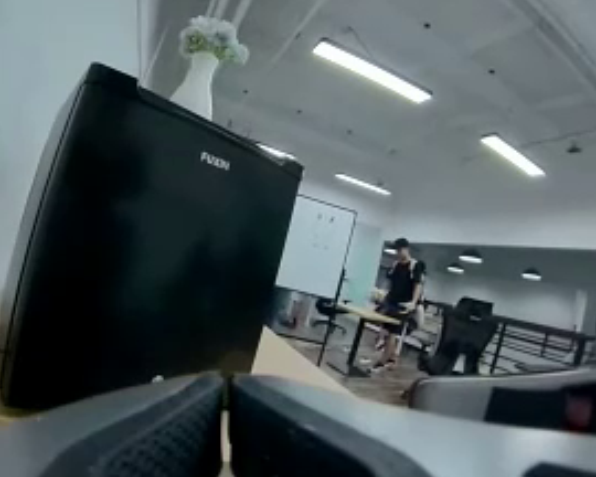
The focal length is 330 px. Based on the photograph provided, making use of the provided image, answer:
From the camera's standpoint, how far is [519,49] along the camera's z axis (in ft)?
10.040

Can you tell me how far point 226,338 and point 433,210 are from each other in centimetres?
562.7

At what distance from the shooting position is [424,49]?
352.1 centimetres

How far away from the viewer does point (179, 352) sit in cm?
48.8

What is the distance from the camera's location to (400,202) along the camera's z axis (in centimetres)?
560.9

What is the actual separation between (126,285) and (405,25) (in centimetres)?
388.5

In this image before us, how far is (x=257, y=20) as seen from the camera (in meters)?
3.483

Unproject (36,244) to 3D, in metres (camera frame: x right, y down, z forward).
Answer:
(-0.309, 0.012, 0.323)

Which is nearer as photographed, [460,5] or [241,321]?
[241,321]

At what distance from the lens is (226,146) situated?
0.491 m

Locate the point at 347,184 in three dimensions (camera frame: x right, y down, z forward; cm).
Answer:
(81.6, -86.6, 542.3)

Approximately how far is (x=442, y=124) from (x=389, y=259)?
233.2 cm

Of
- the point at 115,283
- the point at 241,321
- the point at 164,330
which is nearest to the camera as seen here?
the point at 115,283

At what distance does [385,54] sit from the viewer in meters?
3.778

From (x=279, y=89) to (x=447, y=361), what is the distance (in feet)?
14.236

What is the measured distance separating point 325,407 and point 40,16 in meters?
0.914

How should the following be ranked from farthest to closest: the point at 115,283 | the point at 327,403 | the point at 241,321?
1. the point at 241,321
2. the point at 115,283
3. the point at 327,403

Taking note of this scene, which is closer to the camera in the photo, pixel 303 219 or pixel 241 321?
pixel 241 321

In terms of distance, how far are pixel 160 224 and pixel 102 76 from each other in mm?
214

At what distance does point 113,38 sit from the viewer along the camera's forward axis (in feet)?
3.877

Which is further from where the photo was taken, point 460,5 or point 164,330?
point 460,5

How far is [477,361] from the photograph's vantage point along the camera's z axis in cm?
310.7

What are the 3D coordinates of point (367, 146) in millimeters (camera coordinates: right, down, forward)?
(1191, -1512, 5522)
